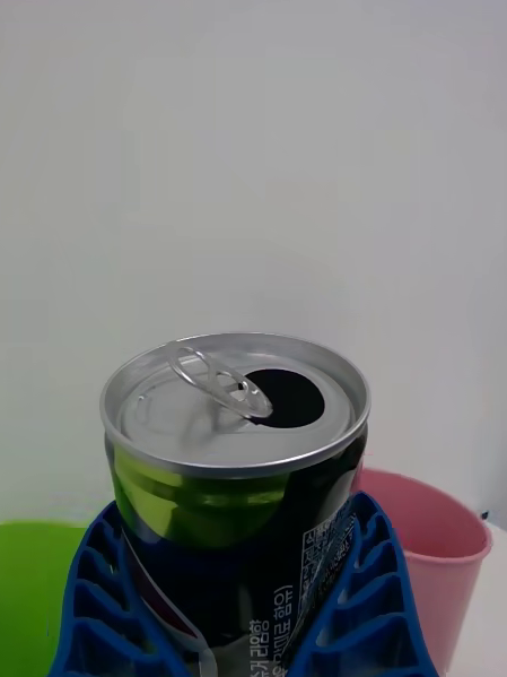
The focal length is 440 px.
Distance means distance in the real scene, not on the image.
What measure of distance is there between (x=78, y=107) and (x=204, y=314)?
21.0 cm

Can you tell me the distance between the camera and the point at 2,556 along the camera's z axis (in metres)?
0.287

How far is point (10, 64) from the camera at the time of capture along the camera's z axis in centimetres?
33.7

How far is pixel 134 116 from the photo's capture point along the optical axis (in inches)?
15.30

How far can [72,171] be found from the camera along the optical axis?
1.214 ft

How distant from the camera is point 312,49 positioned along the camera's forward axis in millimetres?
466

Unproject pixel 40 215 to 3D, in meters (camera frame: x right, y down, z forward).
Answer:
(-0.175, -0.101, 0.361)

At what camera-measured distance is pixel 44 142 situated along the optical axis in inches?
14.04

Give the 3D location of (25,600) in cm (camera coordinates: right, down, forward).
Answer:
(-15.7, 18.0, 29.5)

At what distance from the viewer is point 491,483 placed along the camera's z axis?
869 millimetres

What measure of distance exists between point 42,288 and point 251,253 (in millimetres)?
208

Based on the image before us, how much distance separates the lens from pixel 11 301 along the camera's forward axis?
357 mm

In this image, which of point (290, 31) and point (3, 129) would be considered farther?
point (290, 31)

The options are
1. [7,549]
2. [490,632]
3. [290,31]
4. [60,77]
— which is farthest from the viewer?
[490,632]

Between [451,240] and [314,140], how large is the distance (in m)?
0.277

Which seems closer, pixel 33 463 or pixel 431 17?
pixel 33 463

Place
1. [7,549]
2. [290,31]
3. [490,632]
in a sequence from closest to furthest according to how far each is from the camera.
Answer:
[7,549], [290,31], [490,632]

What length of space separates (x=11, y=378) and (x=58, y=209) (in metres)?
0.146

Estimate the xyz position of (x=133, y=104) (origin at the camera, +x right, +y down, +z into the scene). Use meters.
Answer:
(-0.104, -0.203, 0.387)

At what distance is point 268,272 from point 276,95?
17.9 cm

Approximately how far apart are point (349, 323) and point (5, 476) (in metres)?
0.412

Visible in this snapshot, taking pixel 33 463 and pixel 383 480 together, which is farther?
pixel 383 480

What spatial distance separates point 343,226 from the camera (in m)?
0.534
